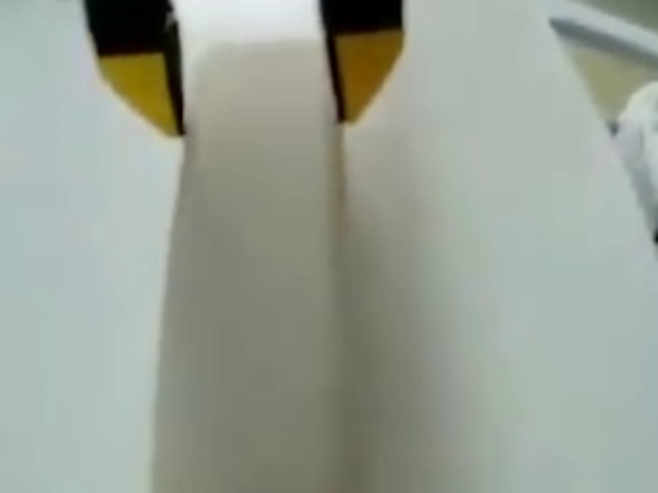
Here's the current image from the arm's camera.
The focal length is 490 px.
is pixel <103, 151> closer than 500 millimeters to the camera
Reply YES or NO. YES.
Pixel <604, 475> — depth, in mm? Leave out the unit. 147
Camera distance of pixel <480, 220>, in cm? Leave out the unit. 19.2
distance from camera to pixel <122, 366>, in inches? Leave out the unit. 6.2
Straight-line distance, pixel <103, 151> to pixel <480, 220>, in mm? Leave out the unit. 168
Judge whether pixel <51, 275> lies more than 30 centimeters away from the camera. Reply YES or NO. NO.
